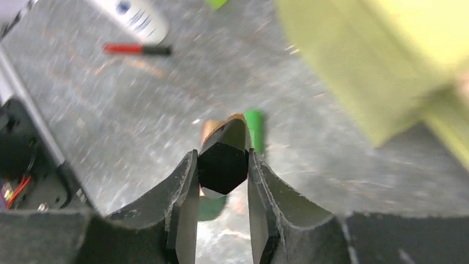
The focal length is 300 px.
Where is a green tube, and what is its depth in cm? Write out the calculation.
Position in the image: (254, 115)
Endpoints: (252, 110), (263, 151)
Size in the image = sqrt((263 - 252)^2 + (151 - 110)^2) = 42 px
Actual size ≈ 4.4 cm
Distance = focal length * actual size / size in the image = 300 * 4.4 / 42 = 31.4 cm
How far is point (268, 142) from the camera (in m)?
0.309
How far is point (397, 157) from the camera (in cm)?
26.8
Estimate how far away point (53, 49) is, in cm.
45.1
